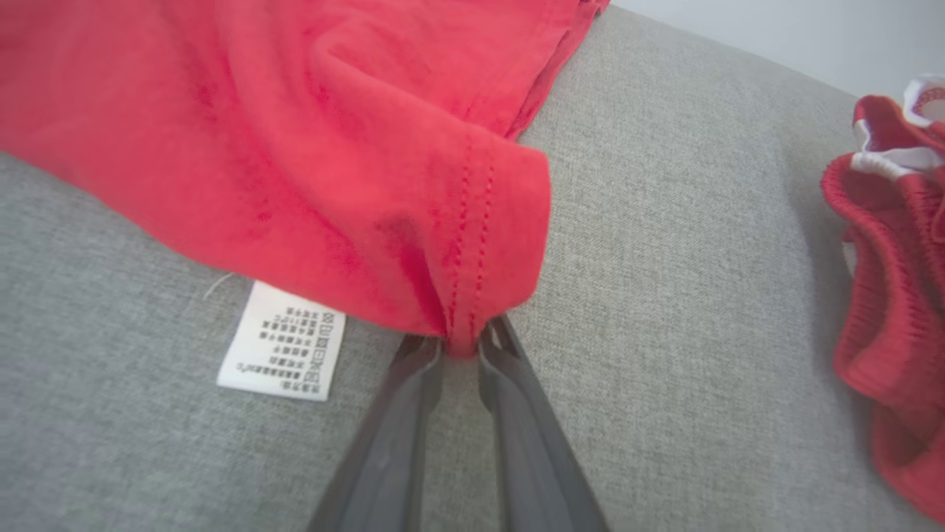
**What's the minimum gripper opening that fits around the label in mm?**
27

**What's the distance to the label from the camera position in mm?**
93

